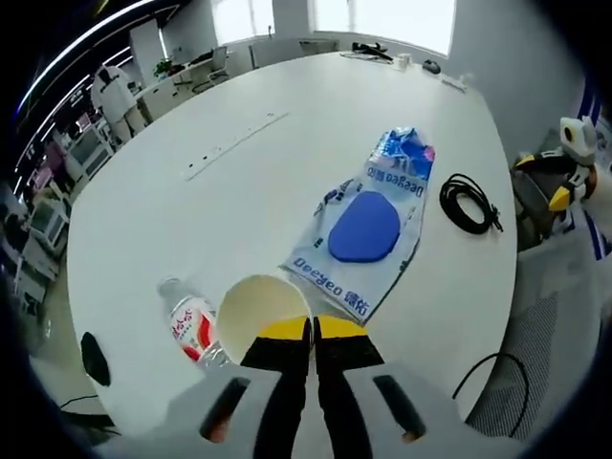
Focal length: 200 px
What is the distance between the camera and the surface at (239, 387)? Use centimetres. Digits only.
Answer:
4.7
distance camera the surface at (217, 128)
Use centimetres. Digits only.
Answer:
42.3
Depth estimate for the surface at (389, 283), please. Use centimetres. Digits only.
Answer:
19.9
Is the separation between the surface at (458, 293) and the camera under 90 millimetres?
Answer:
no
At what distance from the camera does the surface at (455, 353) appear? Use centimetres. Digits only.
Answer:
15.5
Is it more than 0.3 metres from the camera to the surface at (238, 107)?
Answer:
yes
